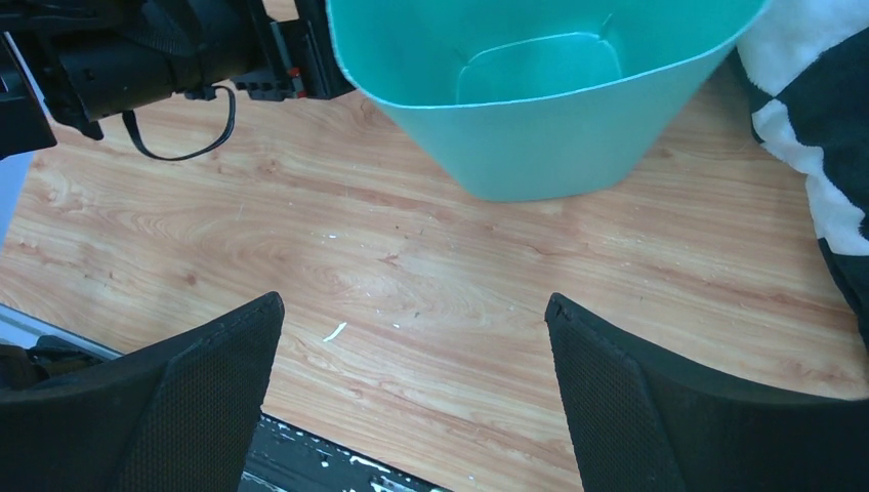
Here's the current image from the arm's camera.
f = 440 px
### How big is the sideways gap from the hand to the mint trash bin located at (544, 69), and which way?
Right 12.4cm.

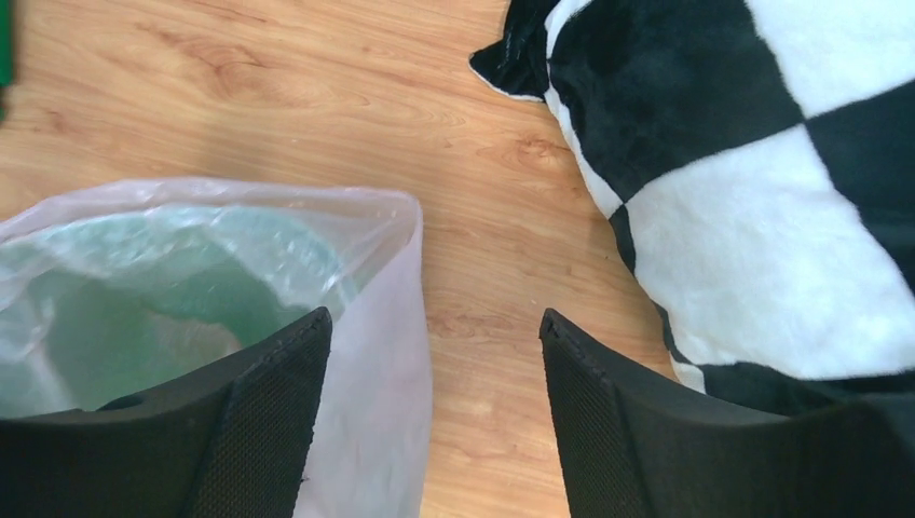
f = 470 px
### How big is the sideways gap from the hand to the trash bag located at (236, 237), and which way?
Left 8.3cm.

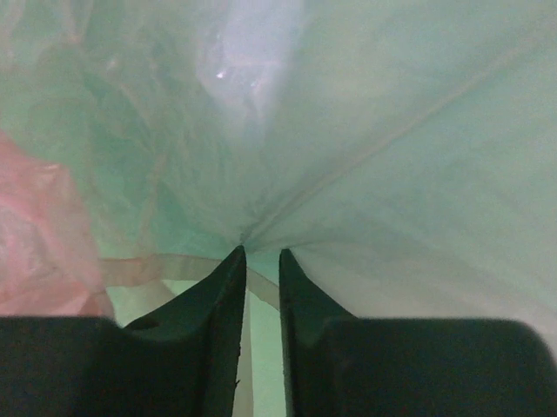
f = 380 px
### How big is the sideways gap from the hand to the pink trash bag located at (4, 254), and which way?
Left 13.9cm.

